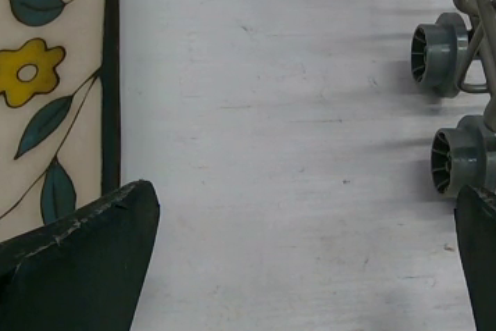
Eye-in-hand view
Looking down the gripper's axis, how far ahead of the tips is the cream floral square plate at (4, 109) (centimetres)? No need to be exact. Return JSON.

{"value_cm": 6}

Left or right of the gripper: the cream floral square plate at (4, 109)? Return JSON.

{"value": "left"}

